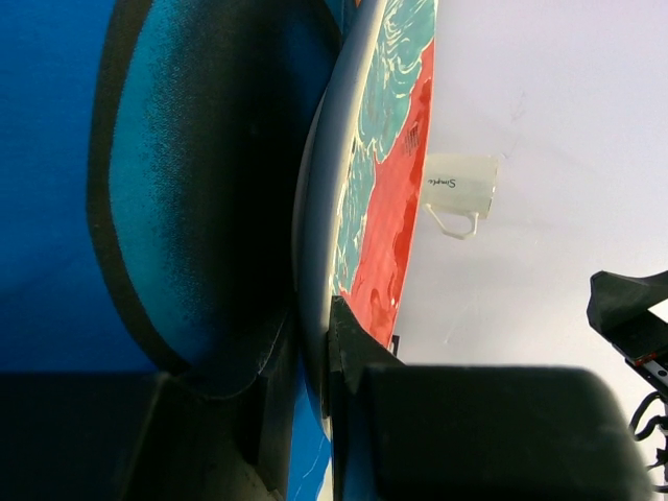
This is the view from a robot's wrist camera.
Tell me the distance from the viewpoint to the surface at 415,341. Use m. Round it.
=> About 0.82 metres
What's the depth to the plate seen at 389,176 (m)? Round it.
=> About 0.25 metres
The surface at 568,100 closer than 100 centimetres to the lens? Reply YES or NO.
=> YES
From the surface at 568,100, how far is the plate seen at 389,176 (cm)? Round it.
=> About 54 centimetres
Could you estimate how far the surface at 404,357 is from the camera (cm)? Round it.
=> About 83 centimetres
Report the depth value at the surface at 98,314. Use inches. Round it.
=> About 3 inches
